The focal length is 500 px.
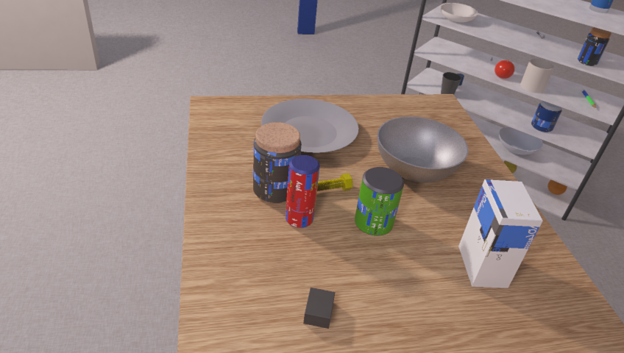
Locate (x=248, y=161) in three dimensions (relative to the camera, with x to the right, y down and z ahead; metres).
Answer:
(-0.136, -0.032, 1.065)

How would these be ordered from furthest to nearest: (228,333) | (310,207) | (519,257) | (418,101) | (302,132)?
(418,101), (302,132), (310,207), (519,257), (228,333)

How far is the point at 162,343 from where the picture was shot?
4.608ft

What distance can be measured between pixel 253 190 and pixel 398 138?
1.181ft

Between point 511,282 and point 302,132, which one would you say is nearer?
point 511,282

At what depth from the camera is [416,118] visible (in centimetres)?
112.1

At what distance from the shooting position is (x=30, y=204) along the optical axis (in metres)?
1.784

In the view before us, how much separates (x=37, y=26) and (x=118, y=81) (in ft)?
1.429

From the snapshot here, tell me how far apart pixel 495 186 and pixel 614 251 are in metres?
1.360

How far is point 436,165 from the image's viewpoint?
1098mm

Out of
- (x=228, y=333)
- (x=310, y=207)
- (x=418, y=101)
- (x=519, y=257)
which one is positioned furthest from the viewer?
(x=418, y=101)

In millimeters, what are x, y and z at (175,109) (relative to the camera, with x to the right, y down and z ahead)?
(-641, -313, 2347)

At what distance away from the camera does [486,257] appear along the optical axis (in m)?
0.801

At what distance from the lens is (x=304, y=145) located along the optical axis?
1119mm

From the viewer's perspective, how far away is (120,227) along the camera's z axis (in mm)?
1735

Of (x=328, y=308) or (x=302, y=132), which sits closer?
(x=328, y=308)

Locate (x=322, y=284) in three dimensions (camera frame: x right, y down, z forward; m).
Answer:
(0.018, 0.178, 0.825)

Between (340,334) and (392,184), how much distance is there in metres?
0.272

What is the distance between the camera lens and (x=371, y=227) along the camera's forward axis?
0.906 metres

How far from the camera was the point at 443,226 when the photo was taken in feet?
3.146

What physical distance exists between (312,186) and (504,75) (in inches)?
50.81

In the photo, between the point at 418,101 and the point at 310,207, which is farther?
the point at 418,101

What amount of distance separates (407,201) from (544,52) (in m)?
1.087
